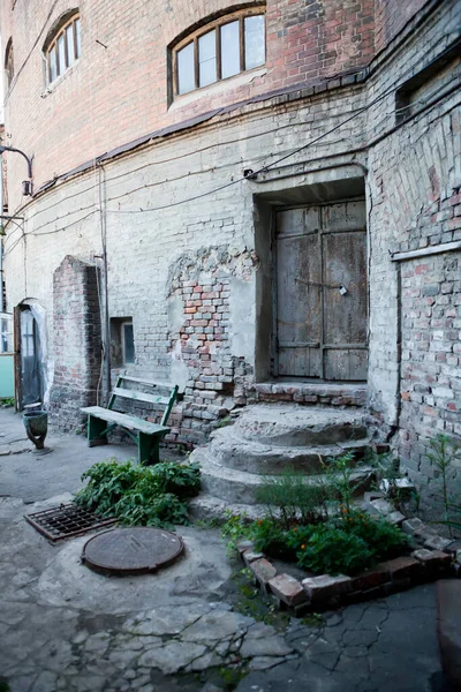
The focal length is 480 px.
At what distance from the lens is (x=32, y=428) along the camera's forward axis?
6949 millimetres

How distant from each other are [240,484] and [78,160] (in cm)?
672

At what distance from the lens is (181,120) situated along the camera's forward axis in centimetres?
666

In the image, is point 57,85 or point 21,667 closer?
point 21,667

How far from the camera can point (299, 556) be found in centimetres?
334

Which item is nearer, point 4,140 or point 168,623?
point 168,623

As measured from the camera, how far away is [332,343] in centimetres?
593

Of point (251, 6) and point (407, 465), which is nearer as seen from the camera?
point (407, 465)

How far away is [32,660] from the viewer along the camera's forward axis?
2.62 meters

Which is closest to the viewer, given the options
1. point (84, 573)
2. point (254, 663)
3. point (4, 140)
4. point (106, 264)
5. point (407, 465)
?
point (254, 663)

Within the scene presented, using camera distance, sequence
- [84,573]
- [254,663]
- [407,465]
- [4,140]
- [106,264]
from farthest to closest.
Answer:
[4,140] → [106,264] → [407,465] → [84,573] → [254,663]

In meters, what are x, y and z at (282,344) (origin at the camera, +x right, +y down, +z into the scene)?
(0.69, -0.02, 6.28)

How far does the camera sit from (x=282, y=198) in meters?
6.05

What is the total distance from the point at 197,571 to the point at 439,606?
166 centimetres

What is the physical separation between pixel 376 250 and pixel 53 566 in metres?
4.15

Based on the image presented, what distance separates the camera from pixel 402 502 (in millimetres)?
4234

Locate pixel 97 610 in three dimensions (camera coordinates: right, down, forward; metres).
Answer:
(-0.86, 1.71, 3.10)

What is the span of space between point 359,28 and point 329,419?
13.7 ft

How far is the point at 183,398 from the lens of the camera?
6.71m

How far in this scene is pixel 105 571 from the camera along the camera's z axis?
3.55 metres

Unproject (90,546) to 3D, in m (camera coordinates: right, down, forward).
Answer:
(-1.15, 1.64, 3.93)

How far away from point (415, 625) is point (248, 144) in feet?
17.3

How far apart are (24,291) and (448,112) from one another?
943cm
